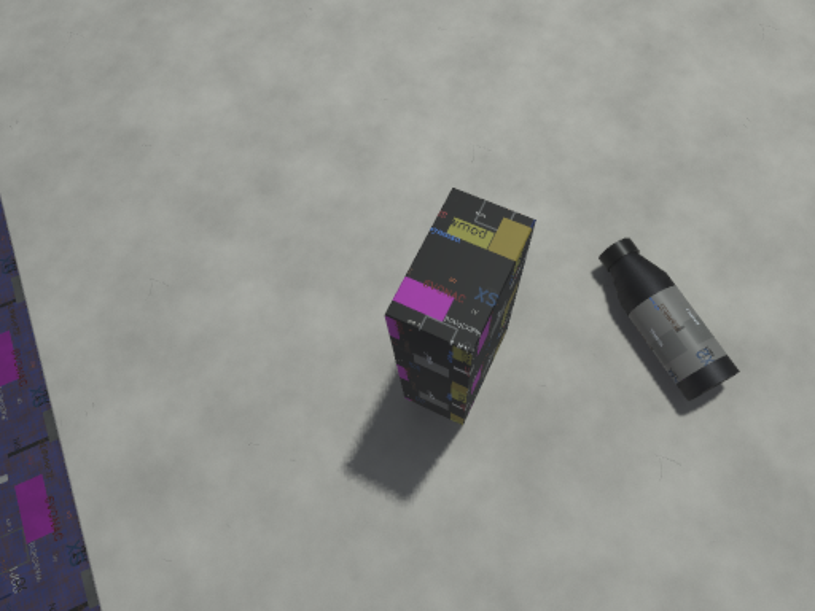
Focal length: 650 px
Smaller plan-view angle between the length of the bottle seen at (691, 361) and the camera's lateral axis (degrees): 63°
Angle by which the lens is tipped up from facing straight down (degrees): 22°
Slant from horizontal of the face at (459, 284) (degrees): 0°
